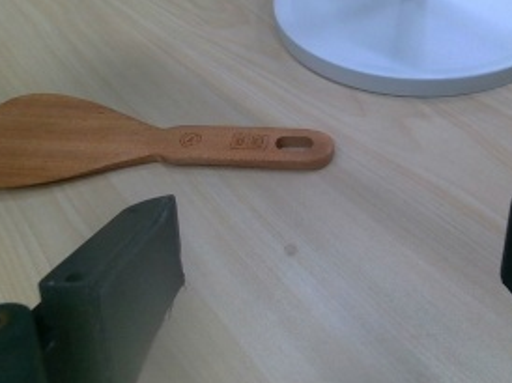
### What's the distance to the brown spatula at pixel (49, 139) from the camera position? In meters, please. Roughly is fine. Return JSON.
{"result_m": 0.24}

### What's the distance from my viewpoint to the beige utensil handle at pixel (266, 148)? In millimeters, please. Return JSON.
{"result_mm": 214}

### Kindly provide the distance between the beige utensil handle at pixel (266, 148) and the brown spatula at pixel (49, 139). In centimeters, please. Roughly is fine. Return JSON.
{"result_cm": 13}

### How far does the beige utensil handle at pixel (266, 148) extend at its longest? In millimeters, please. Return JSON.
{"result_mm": 94}

